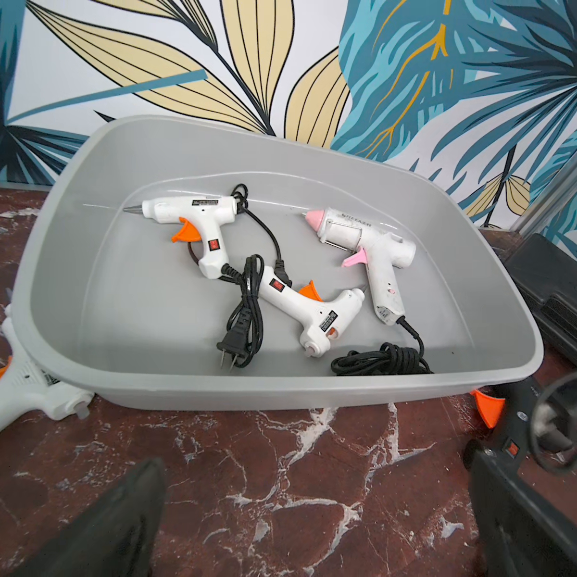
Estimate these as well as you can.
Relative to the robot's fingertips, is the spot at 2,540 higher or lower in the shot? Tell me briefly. The spot at 2,540 is lower in the shot.
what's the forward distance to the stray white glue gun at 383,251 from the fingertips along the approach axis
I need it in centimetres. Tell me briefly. About 35.4 cm.
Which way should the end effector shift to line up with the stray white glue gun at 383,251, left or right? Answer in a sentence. I'd say right.
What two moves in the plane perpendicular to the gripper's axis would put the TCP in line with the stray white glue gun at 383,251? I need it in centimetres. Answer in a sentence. It's 9.2 cm to the right and 7.2 cm down.
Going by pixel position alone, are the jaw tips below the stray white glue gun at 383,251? Yes.
